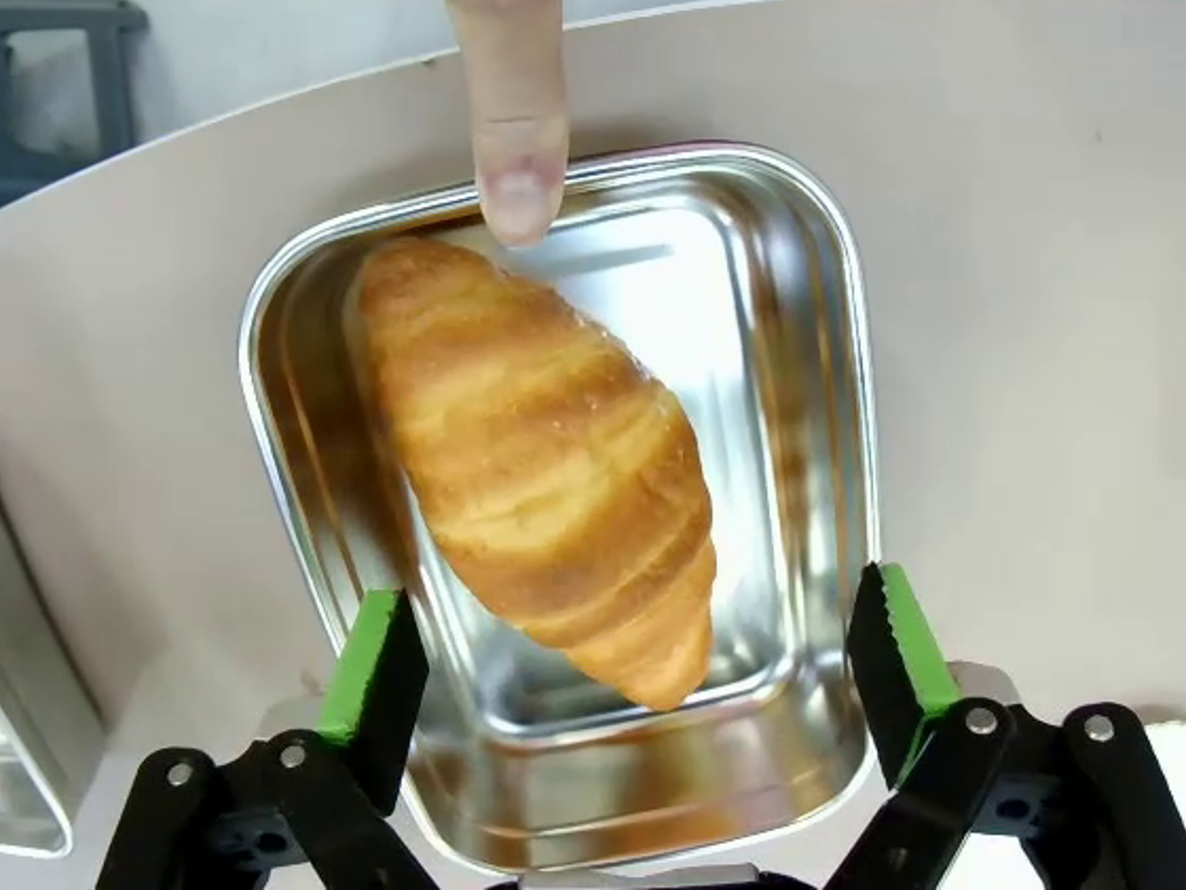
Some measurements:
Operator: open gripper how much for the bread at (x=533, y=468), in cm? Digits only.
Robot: 6.4
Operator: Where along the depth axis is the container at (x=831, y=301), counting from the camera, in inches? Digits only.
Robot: 6.1
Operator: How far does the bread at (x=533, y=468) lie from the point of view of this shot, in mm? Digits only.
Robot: 165
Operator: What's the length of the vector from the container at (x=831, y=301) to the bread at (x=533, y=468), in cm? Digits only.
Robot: 7.3
